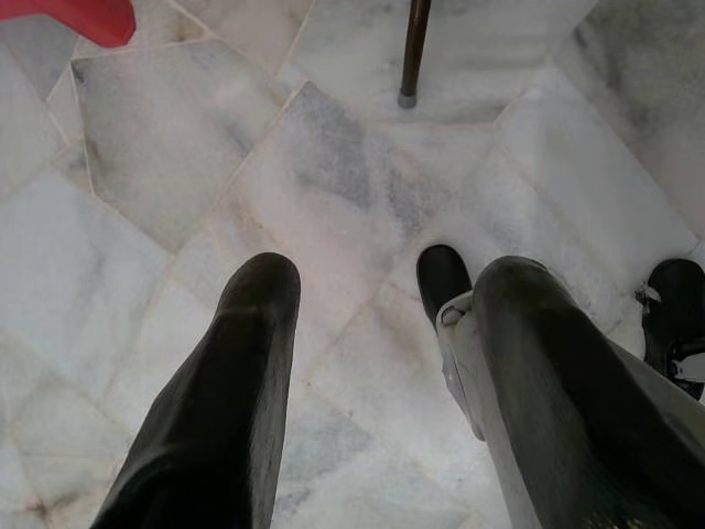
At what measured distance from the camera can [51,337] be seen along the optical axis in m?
0.732

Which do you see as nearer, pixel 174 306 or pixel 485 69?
pixel 485 69

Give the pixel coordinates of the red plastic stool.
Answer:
(76,17)

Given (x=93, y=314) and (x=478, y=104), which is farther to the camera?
(x=93, y=314)

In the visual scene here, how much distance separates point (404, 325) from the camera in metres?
0.648

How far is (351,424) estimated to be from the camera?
66.7cm

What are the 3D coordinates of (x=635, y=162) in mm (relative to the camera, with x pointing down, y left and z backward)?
(-138, -383, -598)

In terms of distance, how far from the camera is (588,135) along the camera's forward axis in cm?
60.3

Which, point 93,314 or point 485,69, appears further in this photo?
point 93,314

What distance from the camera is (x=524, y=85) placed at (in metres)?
0.608

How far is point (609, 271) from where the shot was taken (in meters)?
0.611

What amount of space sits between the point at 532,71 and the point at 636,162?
0.187 metres

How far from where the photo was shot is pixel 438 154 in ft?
2.055

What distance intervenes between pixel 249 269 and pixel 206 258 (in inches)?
24.04

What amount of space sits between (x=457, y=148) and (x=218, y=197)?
358 millimetres

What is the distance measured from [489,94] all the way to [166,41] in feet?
1.576

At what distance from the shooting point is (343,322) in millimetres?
660

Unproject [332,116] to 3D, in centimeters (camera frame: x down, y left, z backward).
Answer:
(-21.2, 3.0, -64.0)

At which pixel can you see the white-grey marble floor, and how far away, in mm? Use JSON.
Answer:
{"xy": [275, 189], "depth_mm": 659}
